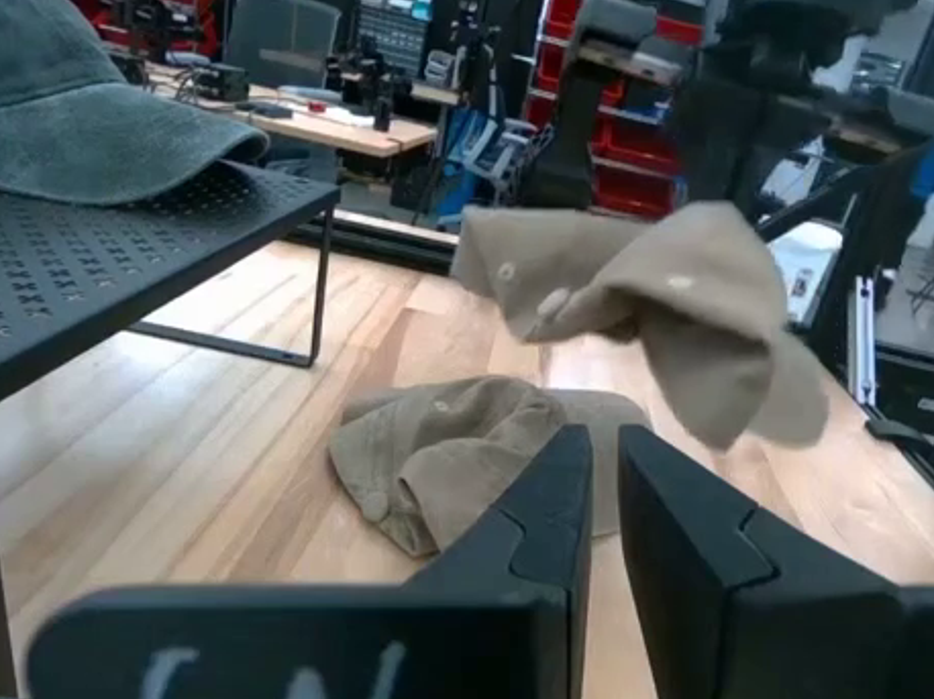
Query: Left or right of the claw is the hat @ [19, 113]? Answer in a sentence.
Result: Relative to my fingers, the hat @ [19, 113] is on my left.
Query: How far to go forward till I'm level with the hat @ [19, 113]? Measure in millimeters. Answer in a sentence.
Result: Ignoring sideways offset, the hat @ [19, 113] is ahead of the fingertips along the gripper's pointing direction by 242 mm.
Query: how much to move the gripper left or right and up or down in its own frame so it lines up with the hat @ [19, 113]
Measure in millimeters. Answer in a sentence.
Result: In the gripper's frame, pointing the fingers straight at the hat @ [19, 113] calls for a shift of 269 mm to the left and 53 mm up.
